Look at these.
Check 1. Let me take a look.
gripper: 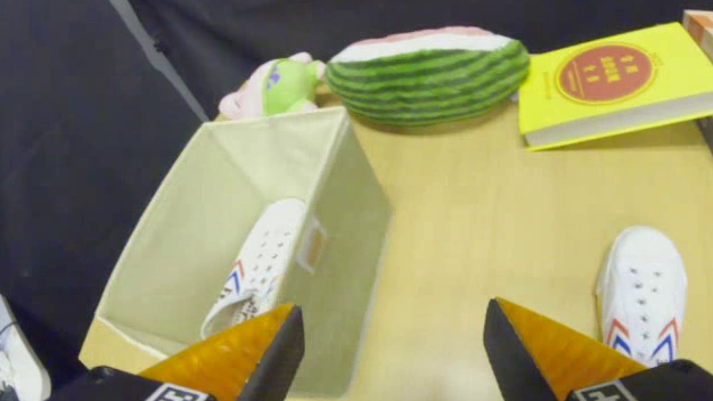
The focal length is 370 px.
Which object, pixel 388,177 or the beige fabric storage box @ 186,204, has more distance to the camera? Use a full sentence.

Between the beige fabric storage box @ 186,204 and pixel 388,177, the one that lies farther from the camera is pixel 388,177.

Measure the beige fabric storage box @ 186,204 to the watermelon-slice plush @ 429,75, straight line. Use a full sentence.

The real-world distance between the beige fabric storage box @ 186,204 and the watermelon-slice plush @ 429,75 is approximately 33.0 cm.

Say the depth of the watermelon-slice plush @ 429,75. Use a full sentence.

From the lens, the watermelon-slice plush @ 429,75 is about 41.5 cm away.

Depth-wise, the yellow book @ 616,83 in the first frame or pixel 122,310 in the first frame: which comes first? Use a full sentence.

Of the yellow book @ 616,83 in the first frame and pixel 122,310 in the first frame, the camera is closer to pixel 122,310 in the first frame.

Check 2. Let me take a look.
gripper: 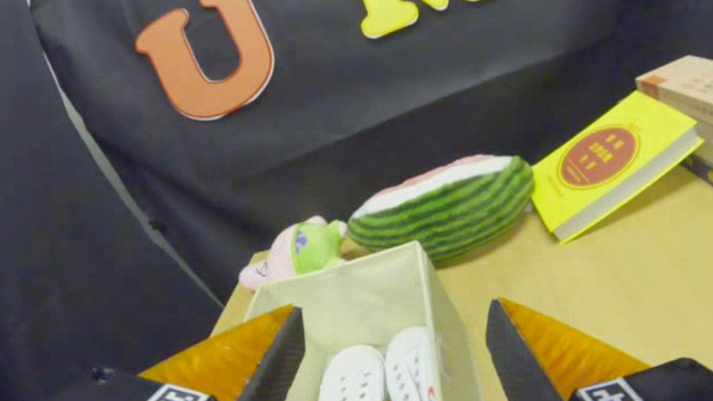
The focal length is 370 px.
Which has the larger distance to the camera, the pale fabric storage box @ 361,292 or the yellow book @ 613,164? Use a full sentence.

Of the pale fabric storage box @ 361,292 and the yellow book @ 613,164, the more distant from the viewpoint is the yellow book.

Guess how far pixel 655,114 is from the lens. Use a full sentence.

The camera is separated from pixel 655,114 by 38.6 cm.

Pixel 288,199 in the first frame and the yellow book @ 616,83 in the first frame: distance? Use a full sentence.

The distance of pixel 288,199 in the first frame from the yellow book @ 616,83 in the first frame is about 43.8 cm.

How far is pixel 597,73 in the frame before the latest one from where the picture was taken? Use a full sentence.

The distance between the lens and pixel 597,73 in the frame before the latest one is 36.4 cm.

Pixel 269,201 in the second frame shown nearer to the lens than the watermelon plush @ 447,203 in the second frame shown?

Nope.

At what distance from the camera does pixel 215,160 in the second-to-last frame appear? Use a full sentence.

The distance between the lens and pixel 215,160 in the second-to-last frame is 39.3 cm.

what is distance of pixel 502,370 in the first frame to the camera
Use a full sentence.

Pixel 502,370 in the first frame appears at a camera distance of 11.3 cm.

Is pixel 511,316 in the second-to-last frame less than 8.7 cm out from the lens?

Nope.

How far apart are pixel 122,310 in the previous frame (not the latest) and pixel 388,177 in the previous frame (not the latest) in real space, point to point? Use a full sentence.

The estimated distance from pixel 388,177 in the previous frame (not the latest) to pixel 122,310 in the previous frame (not the latest) is 37.1 cm.

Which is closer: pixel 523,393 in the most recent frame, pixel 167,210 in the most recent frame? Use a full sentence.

For pixel 523,393 in the most recent frame versus pixel 167,210 in the most recent frame, closer to the camera is pixel 523,393 in the most recent frame.

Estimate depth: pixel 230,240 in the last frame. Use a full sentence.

Pixel 230,240 in the last frame is at a depth of 94.2 cm.

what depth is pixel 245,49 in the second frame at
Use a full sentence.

The estimated depth of pixel 245,49 in the second frame from the camera is 67.9 cm.

